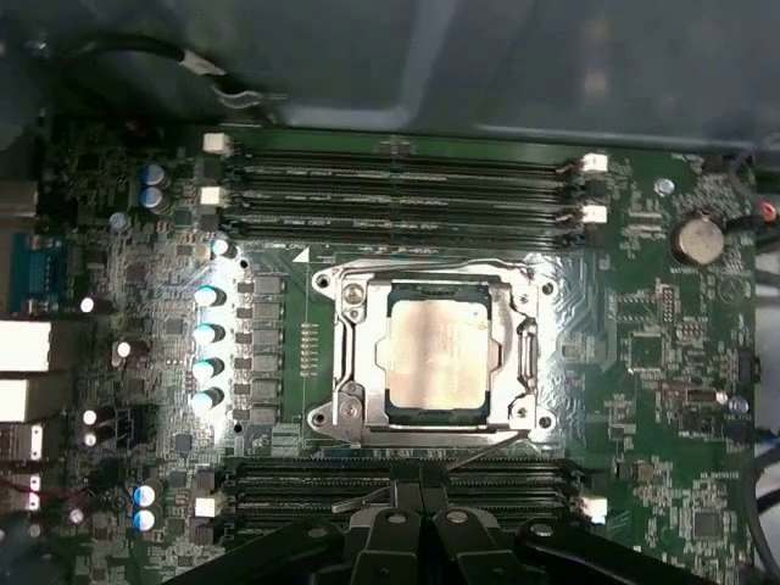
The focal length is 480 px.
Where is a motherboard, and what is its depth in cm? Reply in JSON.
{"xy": [288, 311], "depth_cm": 19.8}
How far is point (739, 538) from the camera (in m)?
0.210
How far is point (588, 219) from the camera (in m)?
0.191
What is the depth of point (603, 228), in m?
0.211
